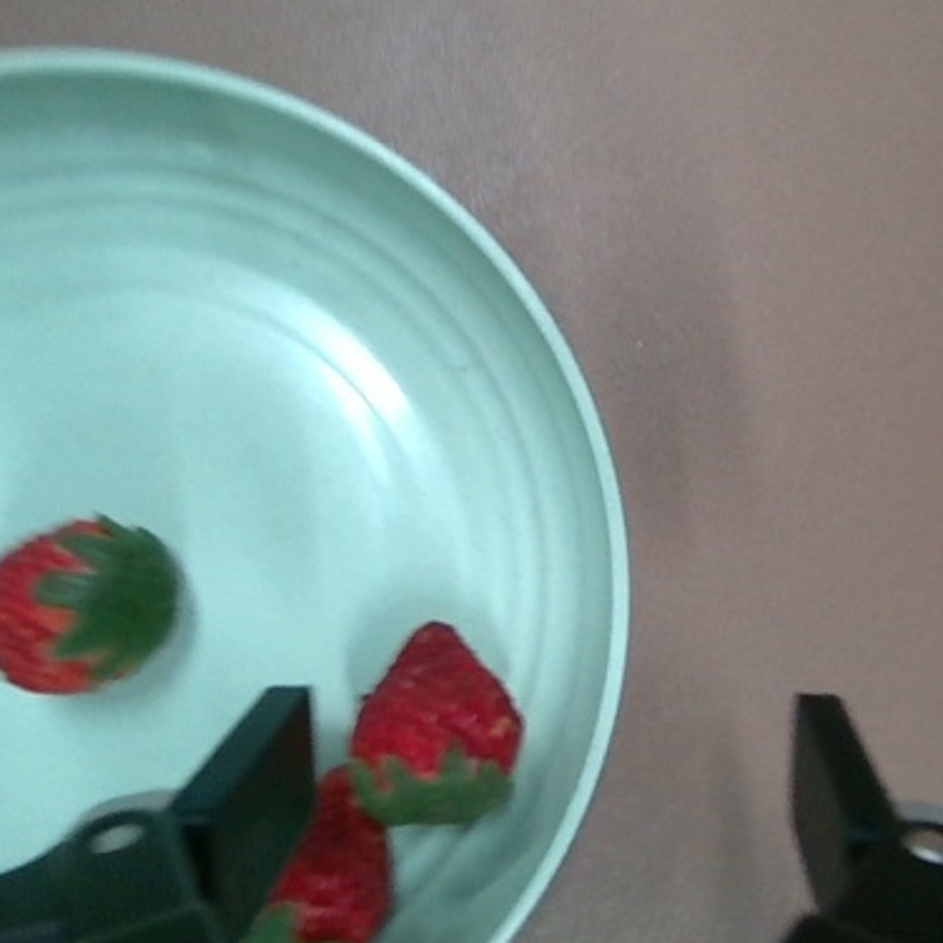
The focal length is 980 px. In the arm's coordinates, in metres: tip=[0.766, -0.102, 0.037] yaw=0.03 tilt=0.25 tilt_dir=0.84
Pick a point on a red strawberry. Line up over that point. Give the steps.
Red strawberry: pixel (73, 603)
Going straight down, the gripper lands at: (539, 723)
Gap right in the image ≈ -0.080 m
Gap up in the image ≈ 0.028 m
Image right, in the arm's axes = (cos(yaw), sin(yaw)) = (cos(0.03), sin(0.03)) = (1.000, 0.030)
Image up, in the arm's axes = (-sin(yaw), cos(yaw)) = (-0.030, 1.000)
Move = gap right × image right + gap up × image up = -0.080 × (1.000, 0.030) + 0.028 × (-0.030, 1.000) = (-0.081, 0.026) m
Goal = tip + move = (0.766, -0.102) + (-0.081, 0.026) = (0.685, -0.076) m
Distance to move = √((-0.081)² + 0.026²) = 0.085 m
Lined up before the move (within 0.02 m)? 0.085 ≥ 0.02, so no
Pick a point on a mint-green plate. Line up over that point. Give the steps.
Mint-green plate: pixel (136, 289)
Going straight down, the gripper lands at: (539, 723)
Gap right in the image ≈ -0.079 m
Gap up in the image ≈ 0.088 m
Image right, in the arm's axes = (cos(yaw), sin(yaw)) = (cos(0.03), sin(0.03)) = (1.000, 0.030)
Image up, in the arm's axes = (-sin(yaw), cos(yaw)) = (-0.030, 1.000)
Move = gap right × image right + gap up × image up = -0.079 × (1.000, 0.030) + 0.088 × (-0.030, 1.000) = (-0.082, 0.086) m
Goal = tip + move = (0.766, -0.102) + (-0.082, 0.086) = (0.684, -0.016) m
Distance to move = √((-0.082)² + 0.086²) = 0.119 m
Lined up before the move (within 0.02 m)? 0.119 ≥ 0.02, so no
